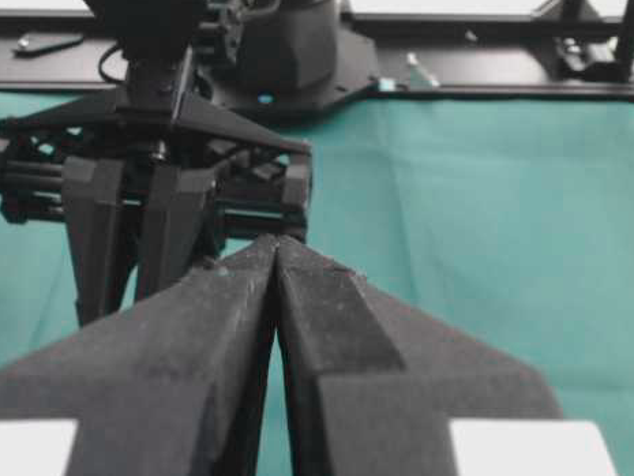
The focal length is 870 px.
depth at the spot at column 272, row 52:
25 in
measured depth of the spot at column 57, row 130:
13 in
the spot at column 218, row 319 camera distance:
3 in
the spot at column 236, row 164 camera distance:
13 in
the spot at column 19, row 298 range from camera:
20 in
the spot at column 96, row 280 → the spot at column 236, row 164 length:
3 in
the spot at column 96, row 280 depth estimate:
12 in
